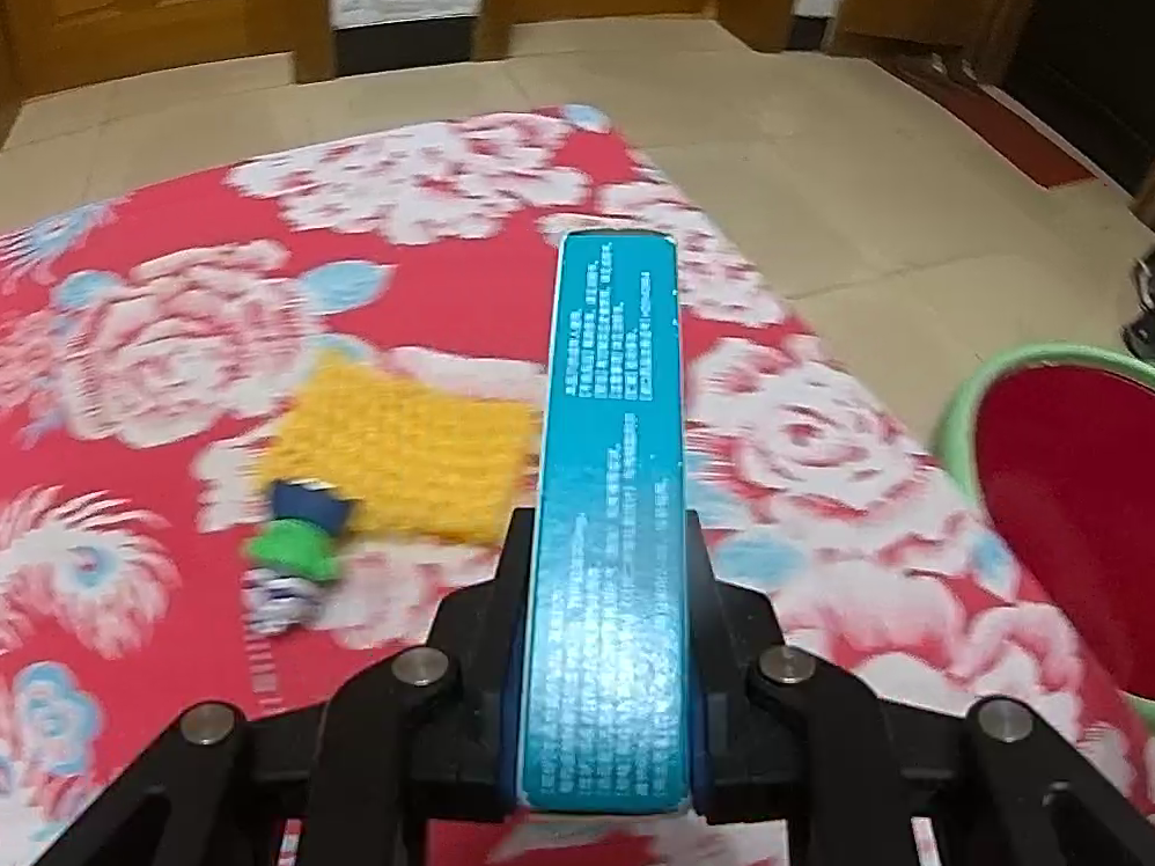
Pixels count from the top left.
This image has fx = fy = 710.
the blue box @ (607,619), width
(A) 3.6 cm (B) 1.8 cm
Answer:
(B)
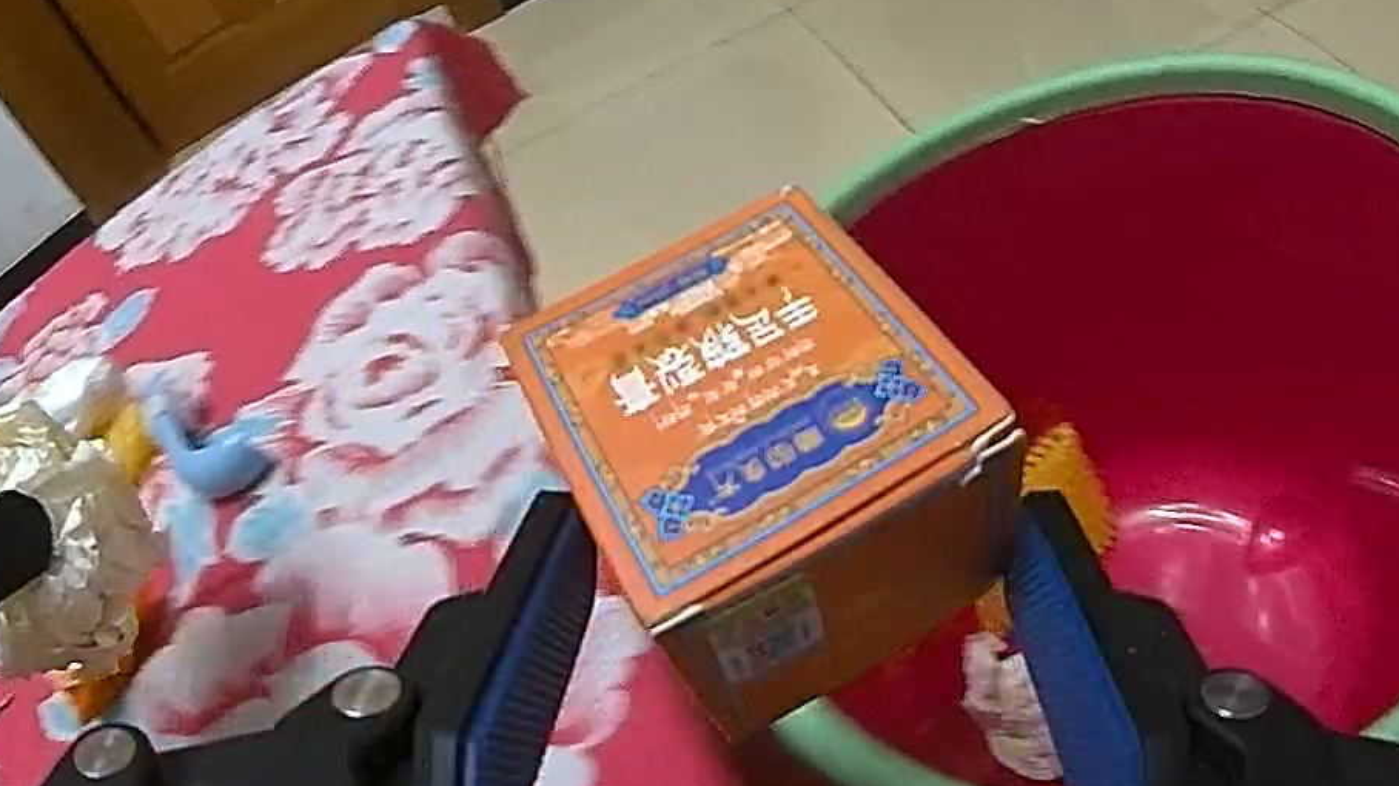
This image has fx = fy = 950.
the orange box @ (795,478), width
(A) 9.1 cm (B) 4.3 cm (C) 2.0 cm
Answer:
(B)
